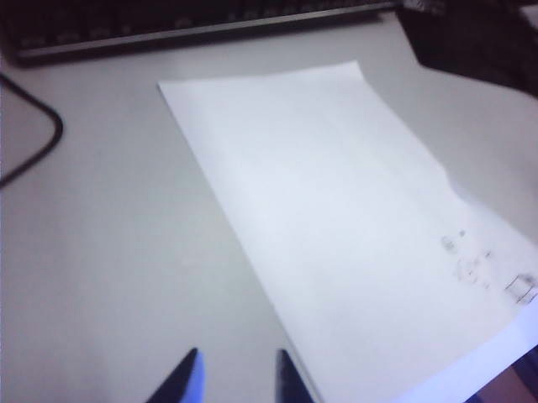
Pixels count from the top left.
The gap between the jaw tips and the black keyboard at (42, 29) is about 29 centimeters.
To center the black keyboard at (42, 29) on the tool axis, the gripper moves 16 centimeters to the left and 6 centimeters up.
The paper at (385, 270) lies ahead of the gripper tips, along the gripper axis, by 14 centimeters.
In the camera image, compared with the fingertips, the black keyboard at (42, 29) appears higher.
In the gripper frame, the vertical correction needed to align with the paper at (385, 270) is 9 centimeters down.
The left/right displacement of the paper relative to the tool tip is 8 centimeters to the right.
